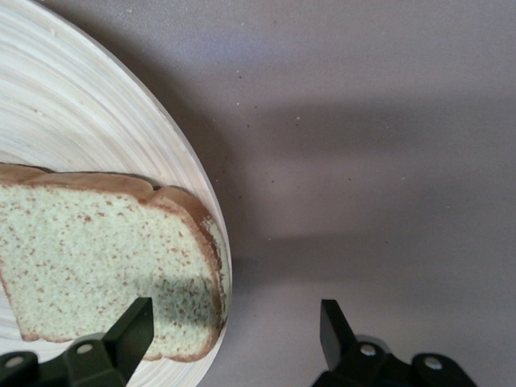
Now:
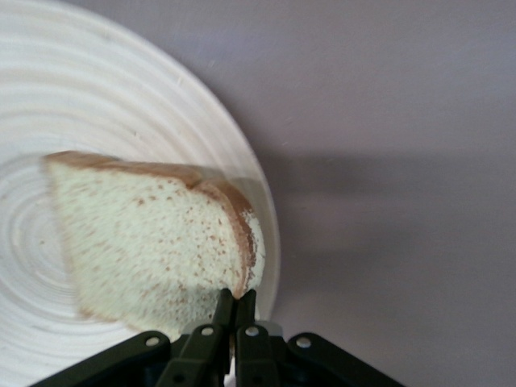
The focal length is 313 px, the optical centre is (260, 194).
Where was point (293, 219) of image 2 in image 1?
[257, 196]
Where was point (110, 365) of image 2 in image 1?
on the gripper
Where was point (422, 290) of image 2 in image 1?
[430, 267]
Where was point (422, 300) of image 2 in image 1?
[431, 279]
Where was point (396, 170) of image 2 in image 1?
[382, 120]
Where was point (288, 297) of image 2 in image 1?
[266, 286]
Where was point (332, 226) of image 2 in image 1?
[308, 199]
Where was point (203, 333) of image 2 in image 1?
on the gripper
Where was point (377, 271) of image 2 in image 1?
[371, 249]
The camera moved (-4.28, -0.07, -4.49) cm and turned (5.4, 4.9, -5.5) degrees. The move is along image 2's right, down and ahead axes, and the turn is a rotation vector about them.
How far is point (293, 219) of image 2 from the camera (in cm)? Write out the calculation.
Match in image 1: (257, 196)
Lens distortion: small
Corrected for the turn = (257, 196) rotated by (-5.4, -4.9, 5.5) degrees = (228, 224)
Shift in x = 228 - 293 = -65 px
Pixels from centre = 228 - 260 = -32 px
Depth = (focal length * move right - pixels from centre * move ahead) / shift = (313 * (-4.28) - (-32) * (-4.49)) / (-65) = (-1339.64 - 143.68) / (-65) = -1483.32 / (-65) = 22.8 cm
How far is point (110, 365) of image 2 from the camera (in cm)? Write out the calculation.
Match in image 1: it moves with the camera, so can't triangulate
Depth ~ 9.7 cm
